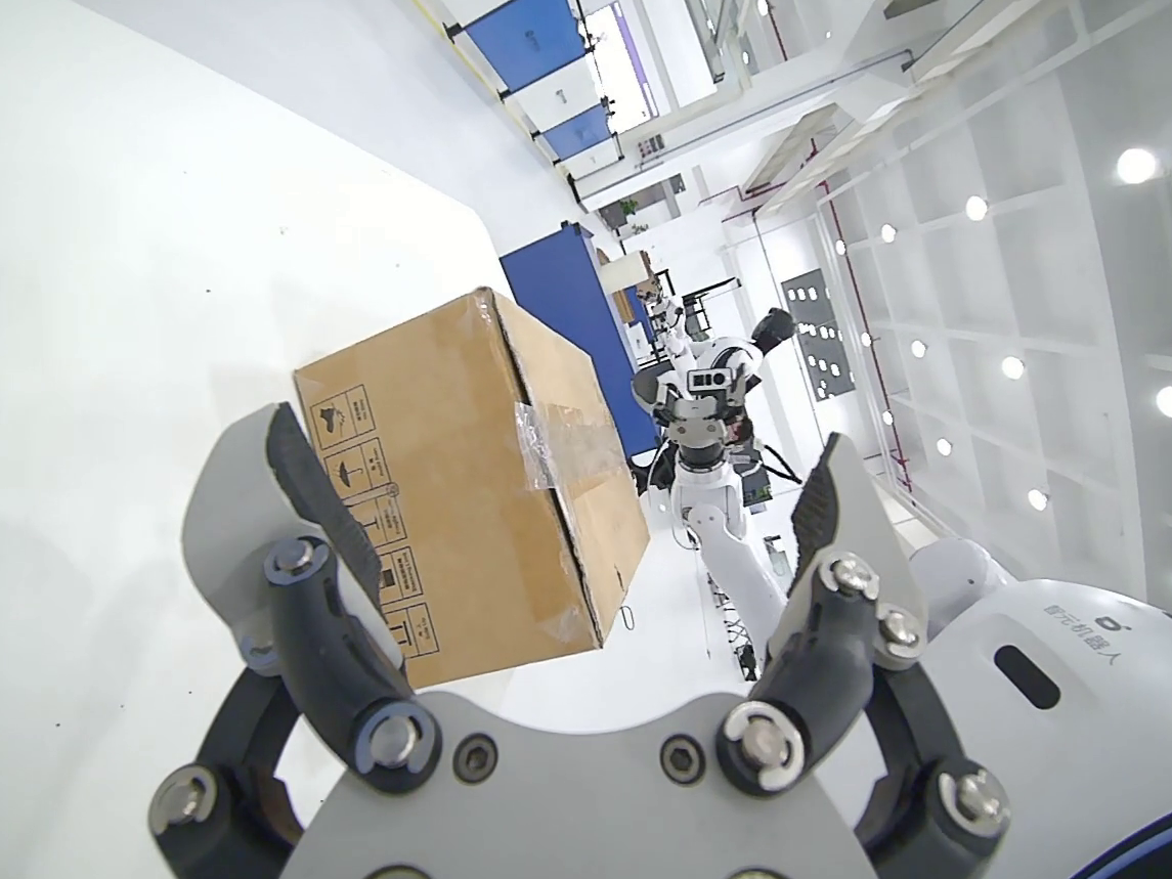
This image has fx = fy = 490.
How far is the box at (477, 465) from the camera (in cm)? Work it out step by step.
Physical size ≈ 23.4 cm
Opposite edges: (417, 318), (556, 656)
Size in the image = √((556 − 417)² + (656 − 318)²) = 365 px
Distance from the camera = focal length × physical size / size in the image = 490 × 23.4 / 365 = 31.4 cm
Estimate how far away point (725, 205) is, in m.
7.206
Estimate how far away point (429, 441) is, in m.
0.322
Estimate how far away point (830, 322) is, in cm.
700.1
